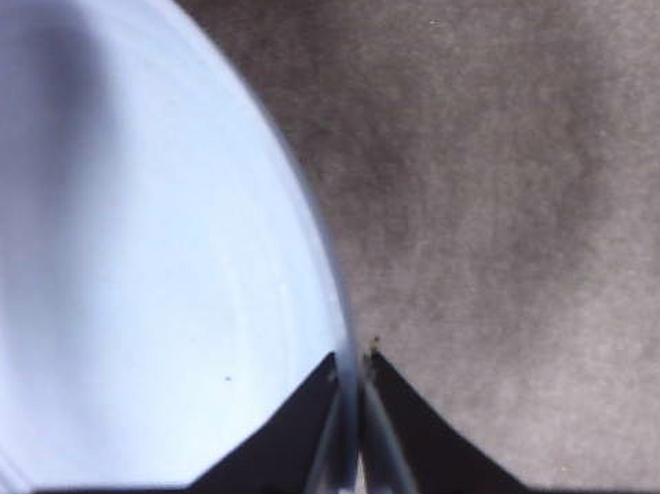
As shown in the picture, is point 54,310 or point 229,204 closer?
point 229,204

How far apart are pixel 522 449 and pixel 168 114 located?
0.152 m

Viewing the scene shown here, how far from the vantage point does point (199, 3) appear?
271 mm

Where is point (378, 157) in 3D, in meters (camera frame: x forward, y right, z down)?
(0.229, 0.018, -0.033)

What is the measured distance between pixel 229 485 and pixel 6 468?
0.493 ft

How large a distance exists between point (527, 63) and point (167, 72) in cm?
11.8

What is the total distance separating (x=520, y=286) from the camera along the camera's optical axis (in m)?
0.203

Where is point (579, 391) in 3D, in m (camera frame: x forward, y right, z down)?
(0.195, 0.079, 0.046)

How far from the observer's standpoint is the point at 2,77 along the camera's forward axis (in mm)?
171

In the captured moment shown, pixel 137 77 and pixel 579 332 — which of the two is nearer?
pixel 137 77

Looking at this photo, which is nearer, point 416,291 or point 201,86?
point 201,86

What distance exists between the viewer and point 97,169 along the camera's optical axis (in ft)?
0.559

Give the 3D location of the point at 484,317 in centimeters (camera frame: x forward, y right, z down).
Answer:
(21.0, 5.3, 2.4)

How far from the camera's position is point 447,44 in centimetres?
21.5

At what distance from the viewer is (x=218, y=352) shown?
0.164 metres

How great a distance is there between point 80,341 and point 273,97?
12.2 centimetres

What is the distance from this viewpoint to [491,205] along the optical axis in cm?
20.7

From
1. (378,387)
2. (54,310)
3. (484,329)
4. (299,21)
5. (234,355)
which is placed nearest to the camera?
(378,387)

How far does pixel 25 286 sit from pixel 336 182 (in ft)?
0.365

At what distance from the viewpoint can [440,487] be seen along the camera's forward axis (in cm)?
7.9

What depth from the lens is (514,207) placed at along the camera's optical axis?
204mm

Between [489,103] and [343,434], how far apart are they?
0.136 meters

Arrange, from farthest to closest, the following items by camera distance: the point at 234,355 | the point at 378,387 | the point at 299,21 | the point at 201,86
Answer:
the point at 299,21 > the point at 234,355 > the point at 201,86 > the point at 378,387
